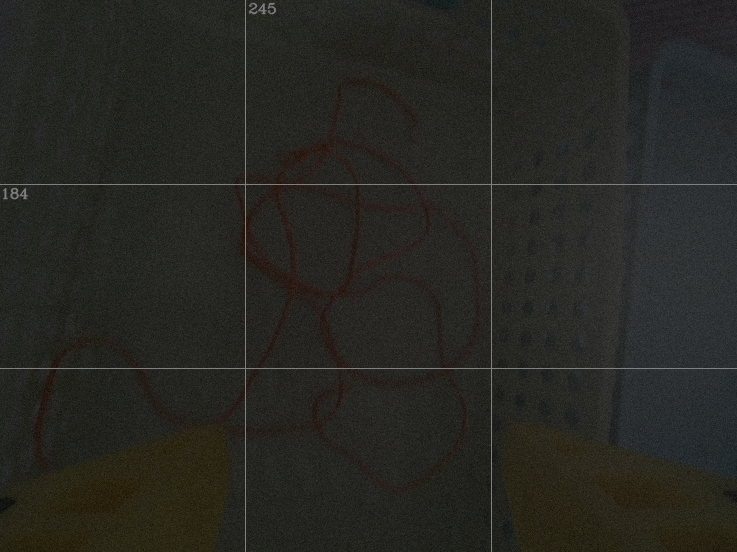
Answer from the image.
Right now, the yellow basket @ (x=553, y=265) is 15cm from the gripper tips.
